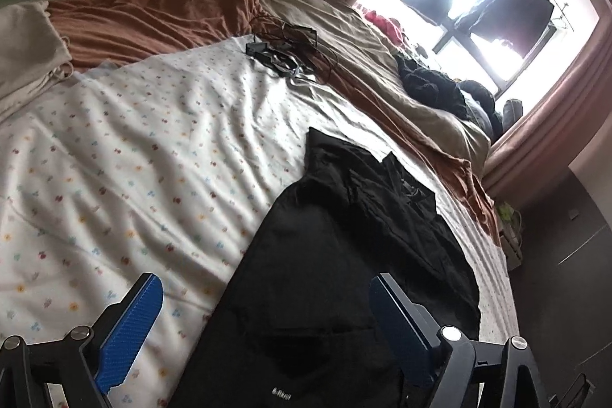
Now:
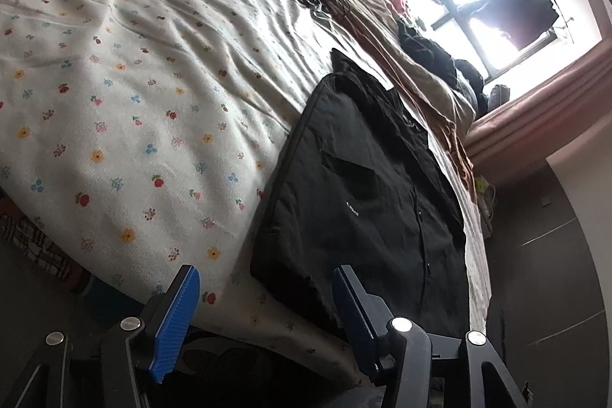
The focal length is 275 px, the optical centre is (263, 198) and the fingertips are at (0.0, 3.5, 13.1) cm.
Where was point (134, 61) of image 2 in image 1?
[32, 276]
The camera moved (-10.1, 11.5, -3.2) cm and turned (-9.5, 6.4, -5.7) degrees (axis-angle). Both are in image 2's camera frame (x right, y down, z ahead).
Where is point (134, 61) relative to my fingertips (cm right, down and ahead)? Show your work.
Same point in image 1: (32, 276)
Lens distortion: too large to triangulate
Estimated depth ≈ 16.1 cm
Right of the camera ≈ -9.1 cm
Down from the camera ≈ -9.6 cm
Offset = (right, down, depth) − fingertips = (-9.1, -9.6, 16.1) − (0.0, 3.5, 13.1) = (-9.1, -13.1, 3.0) cm
Would the fingertips close on that exact spot? no
